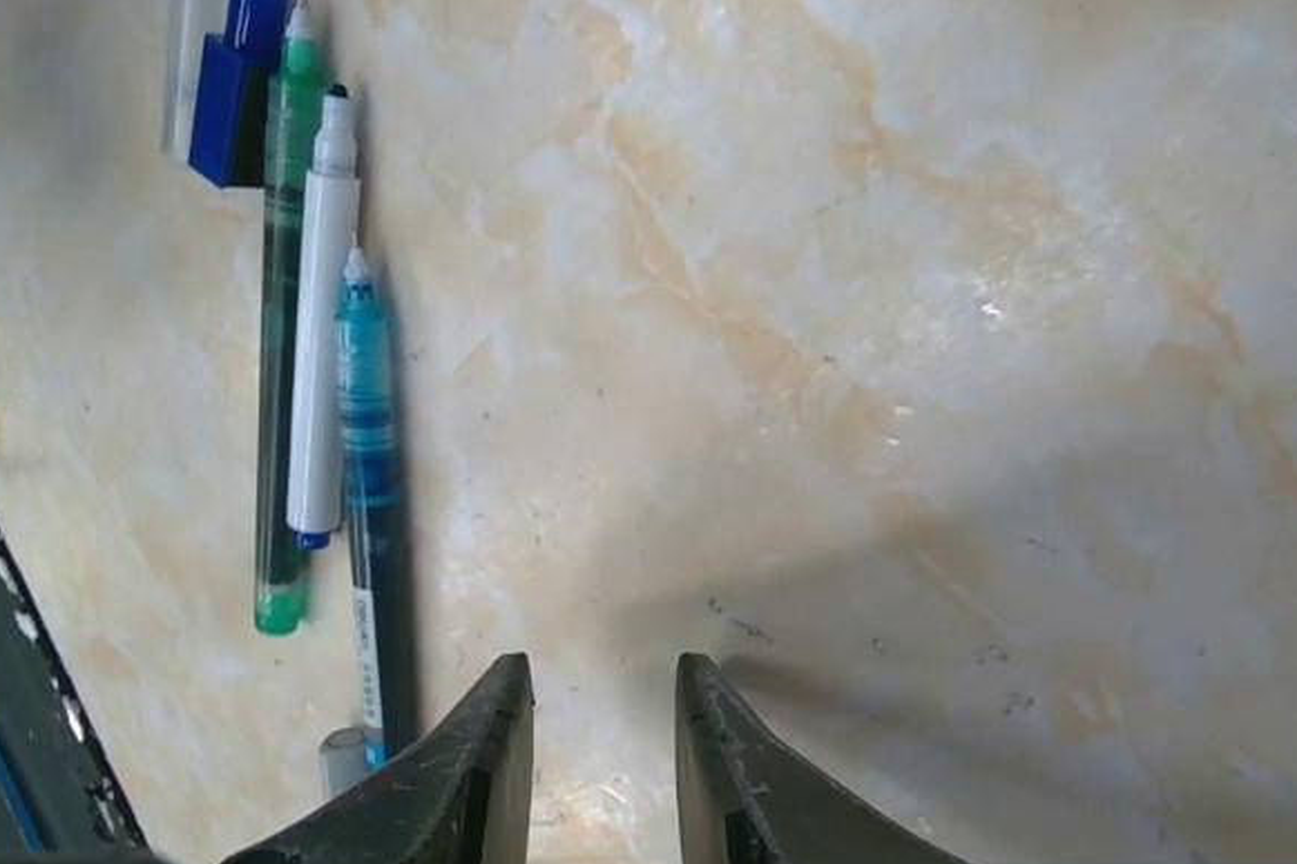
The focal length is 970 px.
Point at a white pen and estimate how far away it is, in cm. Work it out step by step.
Pixel: (333, 190)
Endpoints: (311, 548), (337, 84)
Apparent span = √((337 - 311)² + (548 - 84)²) = 465 px
Real span ≈ 8.4 cm
Depth = focal length × real span / apparent span = 970 × 8.4 / 465 = 17.5 cm
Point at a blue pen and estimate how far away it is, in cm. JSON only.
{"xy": [364, 373], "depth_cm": 16.9}
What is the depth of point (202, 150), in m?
0.168
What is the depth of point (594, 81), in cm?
13.7
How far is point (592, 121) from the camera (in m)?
0.138
